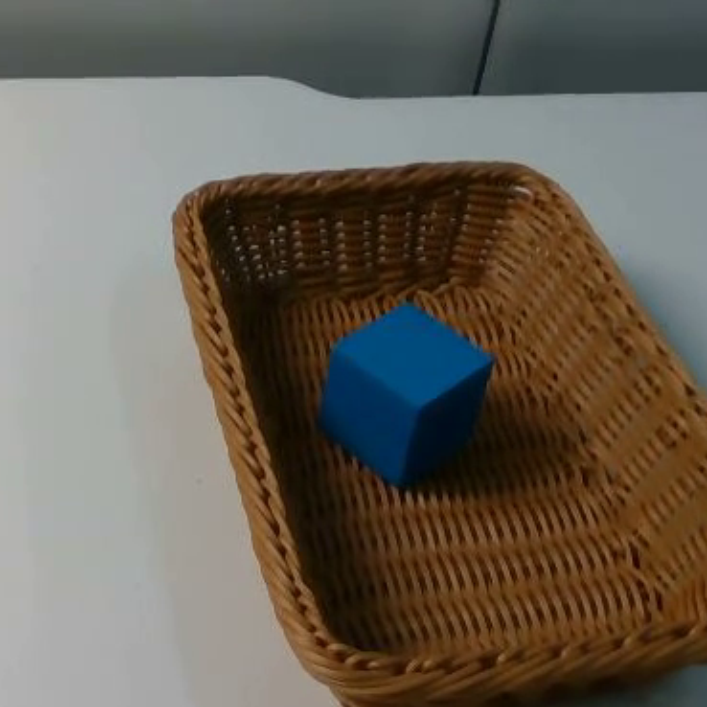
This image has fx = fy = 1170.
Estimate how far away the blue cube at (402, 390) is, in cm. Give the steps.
Actual span: about 7.0 cm
Opposite edges: (356, 457), (448, 327)
Span in pixels = sqrt((448 - 356)^2 + (457 - 327)^2) = 159 px
Depth = focal length * actual span / span in pixels = 1170 * 7.0 / 159 = 51.5 cm
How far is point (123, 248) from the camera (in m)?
0.647
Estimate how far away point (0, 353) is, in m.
0.584
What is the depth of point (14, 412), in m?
0.557
